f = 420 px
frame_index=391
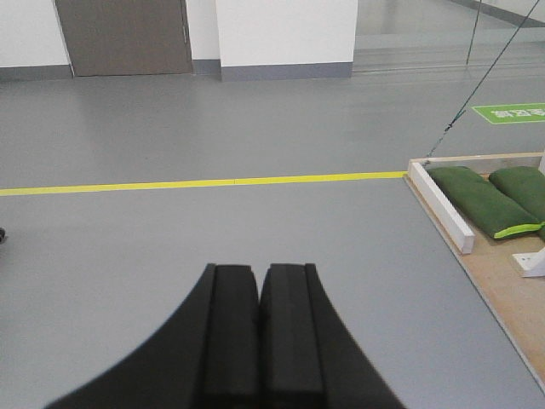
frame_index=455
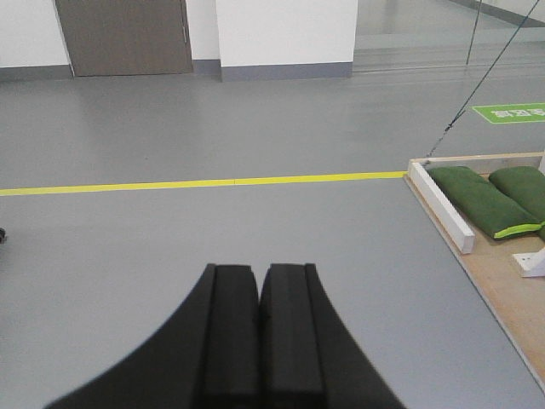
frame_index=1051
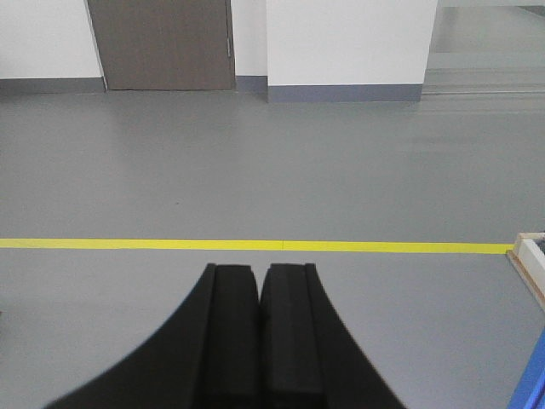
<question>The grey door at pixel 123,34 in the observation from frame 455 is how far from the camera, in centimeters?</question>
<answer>314 cm</answer>
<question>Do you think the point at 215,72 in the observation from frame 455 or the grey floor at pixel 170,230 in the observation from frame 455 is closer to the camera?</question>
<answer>the grey floor at pixel 170,230 in the observation from frame 455</answer>
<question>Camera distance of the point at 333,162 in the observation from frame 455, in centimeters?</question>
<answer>201 cm</answer>
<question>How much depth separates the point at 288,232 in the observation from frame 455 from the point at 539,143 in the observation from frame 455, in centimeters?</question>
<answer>56 cm</answer>
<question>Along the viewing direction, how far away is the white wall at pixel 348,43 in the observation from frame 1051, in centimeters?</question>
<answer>249 cm</answer>
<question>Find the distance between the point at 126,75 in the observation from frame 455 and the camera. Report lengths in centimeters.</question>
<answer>329 cm</answer>
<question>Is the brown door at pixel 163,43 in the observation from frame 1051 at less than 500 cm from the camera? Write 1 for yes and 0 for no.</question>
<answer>1</answer>
